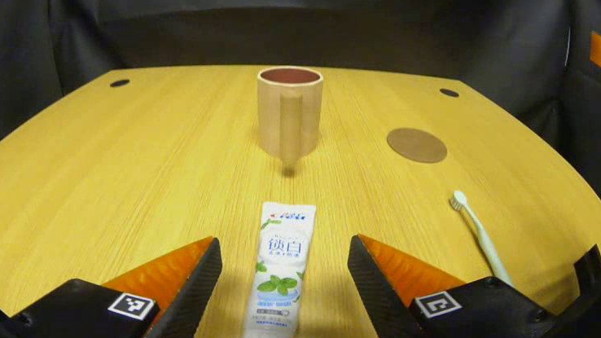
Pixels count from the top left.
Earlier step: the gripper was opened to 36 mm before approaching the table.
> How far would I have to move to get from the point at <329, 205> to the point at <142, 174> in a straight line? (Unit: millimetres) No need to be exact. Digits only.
205
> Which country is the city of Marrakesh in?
Morocco
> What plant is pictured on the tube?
The tube has a picture of green mint leaves.
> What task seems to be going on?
Tidying up toiletries, perhaps into the mug
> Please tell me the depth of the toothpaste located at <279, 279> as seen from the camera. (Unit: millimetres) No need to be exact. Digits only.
173
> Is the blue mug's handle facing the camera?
The handle does face the camera, but the mug is beige or pinkish, not blue.
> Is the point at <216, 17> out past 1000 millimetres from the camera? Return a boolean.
False
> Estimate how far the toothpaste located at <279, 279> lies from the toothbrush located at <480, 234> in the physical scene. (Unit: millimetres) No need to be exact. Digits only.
193
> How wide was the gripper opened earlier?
It was opened to 36 mm.
